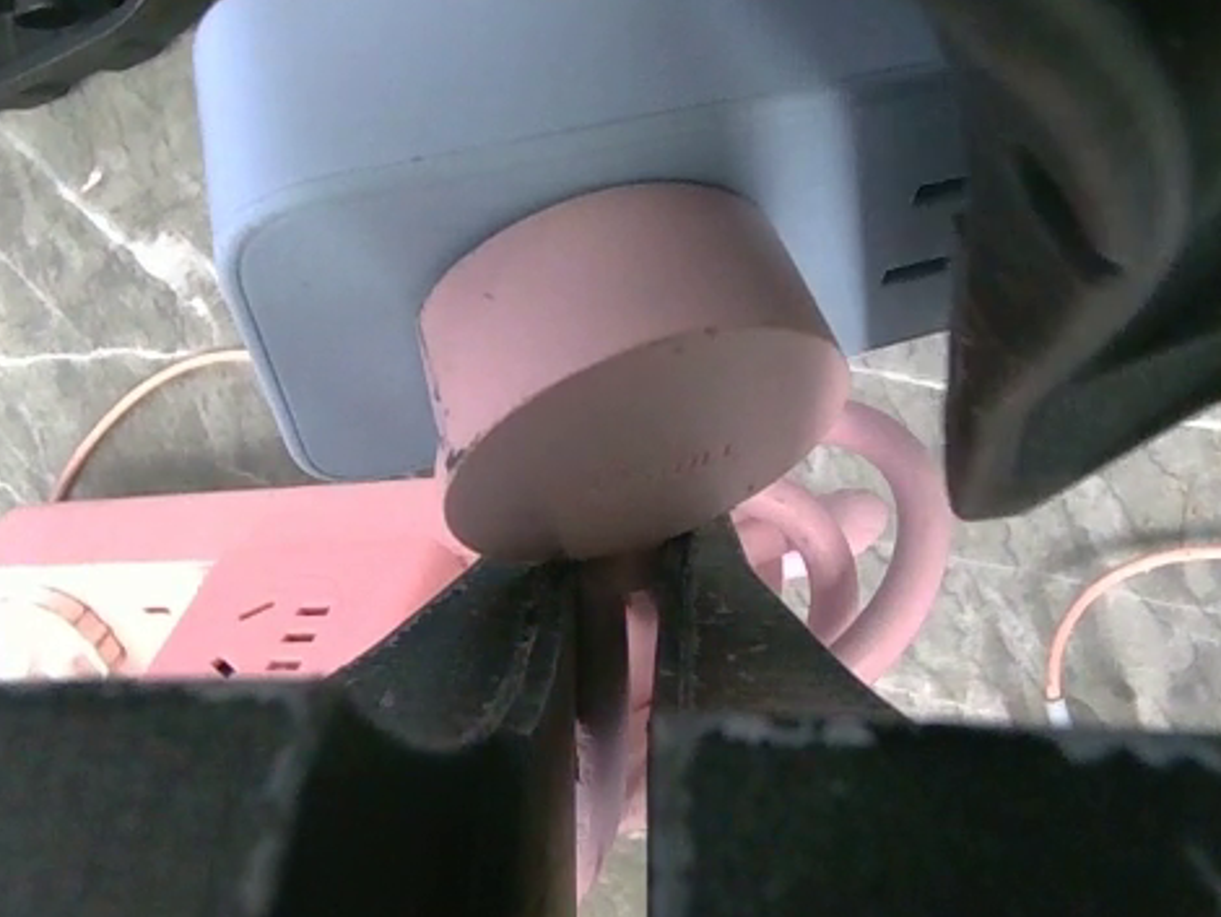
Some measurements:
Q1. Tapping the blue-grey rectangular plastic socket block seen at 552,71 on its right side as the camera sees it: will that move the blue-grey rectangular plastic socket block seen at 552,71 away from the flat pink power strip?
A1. No

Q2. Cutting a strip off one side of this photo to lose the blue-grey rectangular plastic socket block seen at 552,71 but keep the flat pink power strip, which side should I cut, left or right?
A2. Right

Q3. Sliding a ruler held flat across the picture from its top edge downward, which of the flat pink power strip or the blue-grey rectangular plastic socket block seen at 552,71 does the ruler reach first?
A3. The blue-grey rectangular plastic socket block

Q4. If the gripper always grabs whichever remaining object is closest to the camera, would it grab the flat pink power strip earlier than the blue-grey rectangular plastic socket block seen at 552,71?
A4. No

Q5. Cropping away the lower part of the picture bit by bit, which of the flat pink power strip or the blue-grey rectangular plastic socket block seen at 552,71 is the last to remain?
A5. The blue-grey rectangular plastic socket block

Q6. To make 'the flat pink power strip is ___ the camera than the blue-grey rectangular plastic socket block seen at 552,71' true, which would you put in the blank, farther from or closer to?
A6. Farther from

